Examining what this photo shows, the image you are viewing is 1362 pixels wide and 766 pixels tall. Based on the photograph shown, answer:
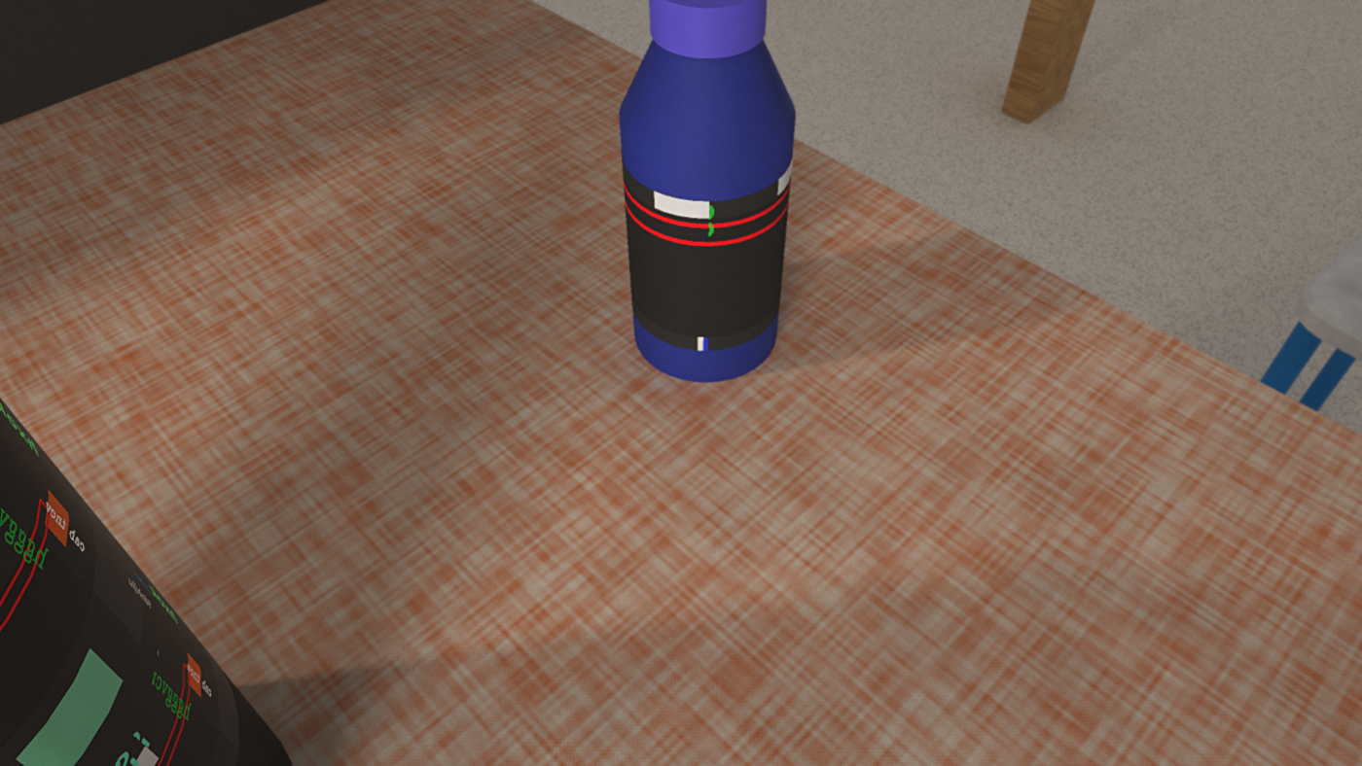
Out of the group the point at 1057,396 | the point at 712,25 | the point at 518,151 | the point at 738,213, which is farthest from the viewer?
the point at 518,151

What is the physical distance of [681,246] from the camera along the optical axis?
0.270 m

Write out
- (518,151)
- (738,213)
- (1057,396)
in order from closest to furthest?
1. (738,213)
2. (1057,396)
3. (518,151)

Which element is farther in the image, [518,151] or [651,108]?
[518,151]

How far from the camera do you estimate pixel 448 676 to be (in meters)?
0.243

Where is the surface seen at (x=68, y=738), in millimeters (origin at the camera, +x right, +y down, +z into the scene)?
(-90, 52, 140)

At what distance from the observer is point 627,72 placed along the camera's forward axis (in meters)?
0.444

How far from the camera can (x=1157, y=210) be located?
5.852ft

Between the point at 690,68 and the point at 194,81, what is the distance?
0.313m

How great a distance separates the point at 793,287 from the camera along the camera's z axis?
342 millimetres

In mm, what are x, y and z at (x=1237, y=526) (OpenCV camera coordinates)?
(159, 41, 271)

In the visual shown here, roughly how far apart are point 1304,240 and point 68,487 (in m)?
2.008

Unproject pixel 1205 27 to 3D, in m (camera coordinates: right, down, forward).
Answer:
(1.241, -0.841, 2.249)

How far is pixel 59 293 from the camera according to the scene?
0.345m

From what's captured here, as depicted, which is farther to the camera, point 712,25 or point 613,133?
point 613,133

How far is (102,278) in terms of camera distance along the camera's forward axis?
0.350 m

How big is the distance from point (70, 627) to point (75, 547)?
0.012 meters

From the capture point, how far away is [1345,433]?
11.54 inches

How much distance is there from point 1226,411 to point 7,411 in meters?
0.314

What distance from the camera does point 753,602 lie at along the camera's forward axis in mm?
257

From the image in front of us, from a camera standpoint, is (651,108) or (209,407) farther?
(209,407)

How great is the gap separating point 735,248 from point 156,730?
180 mm

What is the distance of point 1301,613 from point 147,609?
272mm
